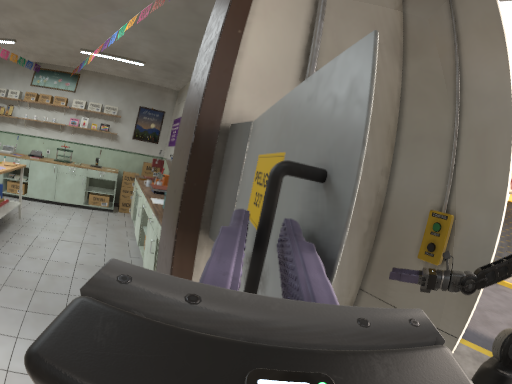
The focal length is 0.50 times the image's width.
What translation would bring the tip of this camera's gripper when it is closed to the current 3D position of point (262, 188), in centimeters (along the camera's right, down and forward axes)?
(0.3, -3.2, 15.5)

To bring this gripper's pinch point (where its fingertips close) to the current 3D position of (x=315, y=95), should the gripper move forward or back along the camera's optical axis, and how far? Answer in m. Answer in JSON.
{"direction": "forward", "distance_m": 0.027}

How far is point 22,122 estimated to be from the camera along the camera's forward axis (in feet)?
12.18

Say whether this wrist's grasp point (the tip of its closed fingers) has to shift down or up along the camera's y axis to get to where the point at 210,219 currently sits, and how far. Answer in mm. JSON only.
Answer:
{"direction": "down", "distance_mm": 44}

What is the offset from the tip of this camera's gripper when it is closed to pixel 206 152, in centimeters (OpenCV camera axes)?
(-12.5, -12.2, 41.8)

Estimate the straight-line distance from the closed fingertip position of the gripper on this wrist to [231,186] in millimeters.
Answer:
401

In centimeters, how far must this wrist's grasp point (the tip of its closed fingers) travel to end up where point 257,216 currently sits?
15.3

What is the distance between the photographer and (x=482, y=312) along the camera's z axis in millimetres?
2685

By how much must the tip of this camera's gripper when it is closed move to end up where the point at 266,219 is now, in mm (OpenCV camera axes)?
(1, -10, -21)

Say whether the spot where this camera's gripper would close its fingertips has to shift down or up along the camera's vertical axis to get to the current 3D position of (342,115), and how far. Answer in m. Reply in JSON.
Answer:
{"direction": "up", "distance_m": 0.078}

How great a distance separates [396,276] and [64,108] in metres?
5.93

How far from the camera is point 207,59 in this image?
0.60 metres

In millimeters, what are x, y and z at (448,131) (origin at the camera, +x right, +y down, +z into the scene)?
(794, -250, 822)

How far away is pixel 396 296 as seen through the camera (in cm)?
93.2

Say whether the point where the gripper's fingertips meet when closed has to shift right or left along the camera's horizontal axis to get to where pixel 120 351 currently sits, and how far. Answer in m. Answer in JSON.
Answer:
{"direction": "left", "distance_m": 0.033}

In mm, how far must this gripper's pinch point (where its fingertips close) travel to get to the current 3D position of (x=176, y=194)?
491

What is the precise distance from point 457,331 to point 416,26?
141.0 centimetres

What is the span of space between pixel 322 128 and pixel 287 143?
0.08 meters

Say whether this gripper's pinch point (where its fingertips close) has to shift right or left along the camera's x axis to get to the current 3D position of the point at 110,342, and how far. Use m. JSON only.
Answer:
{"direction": "left", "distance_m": 0.036}

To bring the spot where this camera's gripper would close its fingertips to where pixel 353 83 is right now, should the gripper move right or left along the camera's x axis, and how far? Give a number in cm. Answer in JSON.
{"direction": "right", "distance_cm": 5.8}
